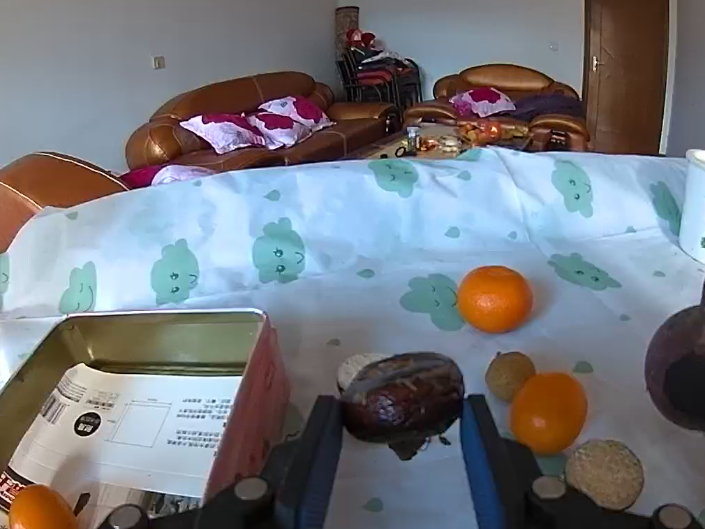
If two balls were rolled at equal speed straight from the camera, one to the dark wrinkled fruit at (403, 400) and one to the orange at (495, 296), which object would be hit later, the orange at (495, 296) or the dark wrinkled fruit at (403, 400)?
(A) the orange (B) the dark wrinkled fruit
(A) the orange
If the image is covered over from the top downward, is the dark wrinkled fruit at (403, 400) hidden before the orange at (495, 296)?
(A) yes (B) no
(B) no
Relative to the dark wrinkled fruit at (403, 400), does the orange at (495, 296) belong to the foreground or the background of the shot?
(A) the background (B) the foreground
(A) the background
